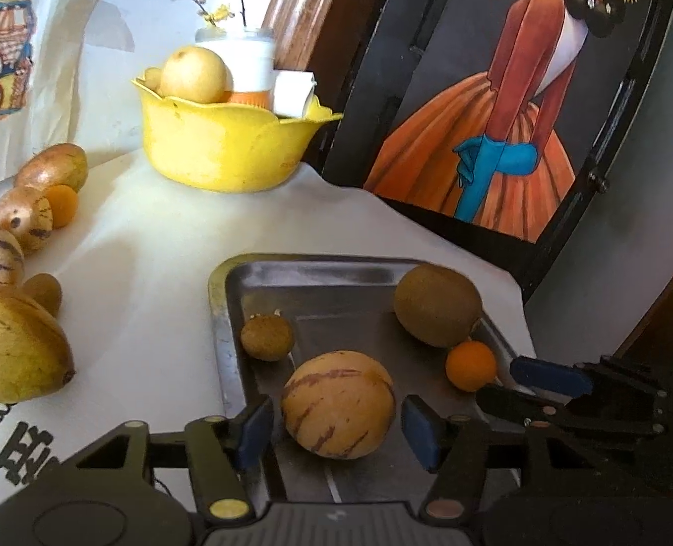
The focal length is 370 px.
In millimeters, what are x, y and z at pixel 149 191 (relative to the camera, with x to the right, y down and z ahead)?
(-173, -80, 306)

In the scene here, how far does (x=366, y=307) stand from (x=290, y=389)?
12.1 cm

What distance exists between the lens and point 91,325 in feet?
0.566

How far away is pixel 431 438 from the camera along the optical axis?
10.2 cm

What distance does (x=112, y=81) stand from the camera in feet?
0.936

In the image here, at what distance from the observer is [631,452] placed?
106 mm

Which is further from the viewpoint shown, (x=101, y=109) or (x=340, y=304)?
(x=101, y=109)

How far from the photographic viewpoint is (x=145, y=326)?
7.38 inches

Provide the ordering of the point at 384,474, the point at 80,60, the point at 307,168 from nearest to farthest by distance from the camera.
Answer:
1. the point at 384,474
2. the point at 80,60
3. the point at 307,168

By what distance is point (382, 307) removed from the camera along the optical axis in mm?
270

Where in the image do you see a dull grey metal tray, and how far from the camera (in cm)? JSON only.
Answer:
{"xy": [225, 316], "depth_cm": 20.2}

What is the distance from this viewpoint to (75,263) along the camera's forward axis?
0.205 m

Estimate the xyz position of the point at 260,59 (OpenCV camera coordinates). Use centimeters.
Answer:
(-6.8, -19.5, 28.8)

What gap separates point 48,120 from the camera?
226 mm

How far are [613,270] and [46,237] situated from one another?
1.378m

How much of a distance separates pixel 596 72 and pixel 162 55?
949 millimetres

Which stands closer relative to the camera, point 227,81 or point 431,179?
point 227,81

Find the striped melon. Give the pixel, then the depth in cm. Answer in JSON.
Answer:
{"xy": [337, 403], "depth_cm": 14.1}

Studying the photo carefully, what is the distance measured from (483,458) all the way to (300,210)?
32.0 centimetres

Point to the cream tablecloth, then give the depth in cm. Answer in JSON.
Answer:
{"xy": [136, 247], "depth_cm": 23.9}
